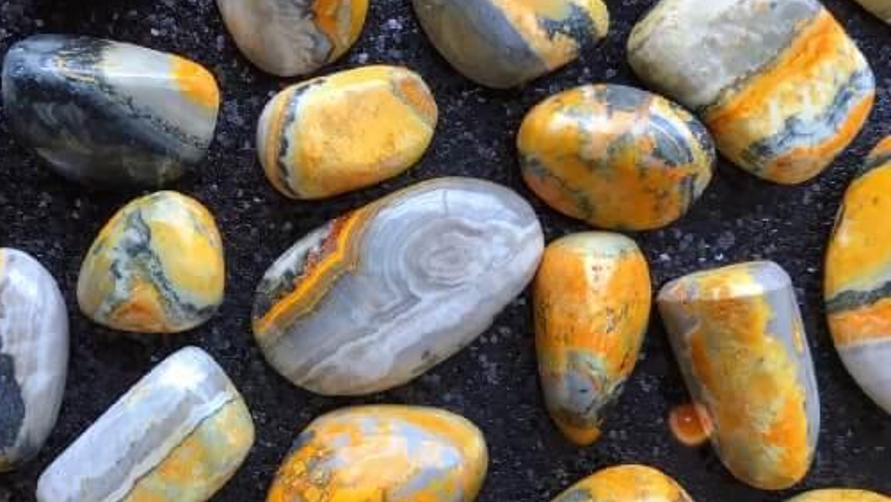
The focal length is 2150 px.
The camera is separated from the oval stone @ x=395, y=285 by 24.9 centimetres.
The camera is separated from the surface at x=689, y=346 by 25.2 centimetres.
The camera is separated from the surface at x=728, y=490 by 25.9 centimetres.
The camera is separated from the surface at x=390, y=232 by 24.9 centimetres.
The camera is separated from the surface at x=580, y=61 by 25.7 centimetres.
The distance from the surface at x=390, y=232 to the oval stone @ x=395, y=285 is 0.6 centimetres.
